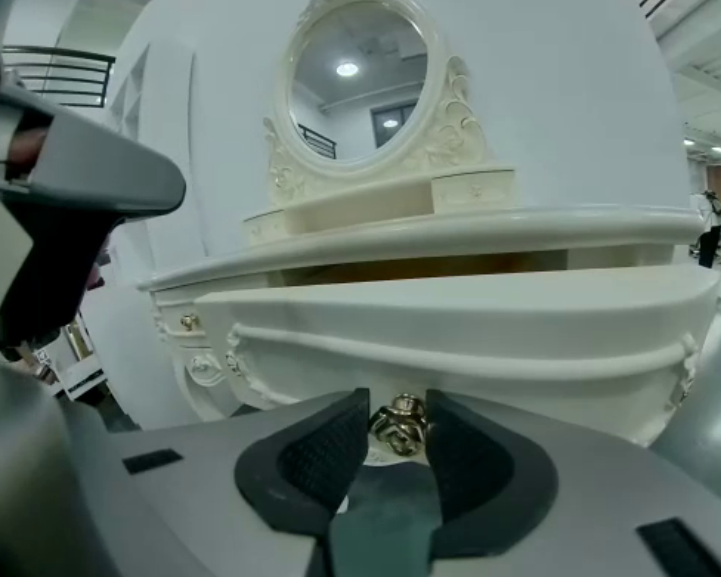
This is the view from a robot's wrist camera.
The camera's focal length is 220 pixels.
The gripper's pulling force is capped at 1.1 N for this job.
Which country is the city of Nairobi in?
Kenya
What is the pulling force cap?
The pulling force is capped at 1.1 N.
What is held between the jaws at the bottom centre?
A metallic drawer knob
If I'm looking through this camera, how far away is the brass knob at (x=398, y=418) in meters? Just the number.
0.100
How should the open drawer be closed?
Push it in slowly and evenly, keeping fingers clear of the gap.
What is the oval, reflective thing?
A mirror
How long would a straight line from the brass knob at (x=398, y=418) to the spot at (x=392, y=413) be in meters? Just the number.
0.004
